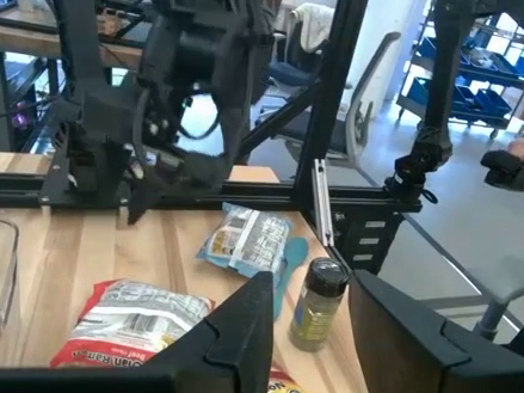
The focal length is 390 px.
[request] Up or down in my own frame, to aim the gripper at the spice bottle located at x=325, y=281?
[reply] down
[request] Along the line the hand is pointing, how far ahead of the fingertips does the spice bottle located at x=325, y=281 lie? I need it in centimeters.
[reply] 25.6 centimeters
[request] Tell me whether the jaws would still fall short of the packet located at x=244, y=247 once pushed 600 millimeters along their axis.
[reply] no
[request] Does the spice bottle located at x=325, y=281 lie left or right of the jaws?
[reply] right
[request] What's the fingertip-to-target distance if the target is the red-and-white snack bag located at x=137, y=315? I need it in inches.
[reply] 12.7 inches
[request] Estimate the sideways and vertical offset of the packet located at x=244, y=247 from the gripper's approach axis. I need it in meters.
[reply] left 0.063 meters, then down 0.164 meters
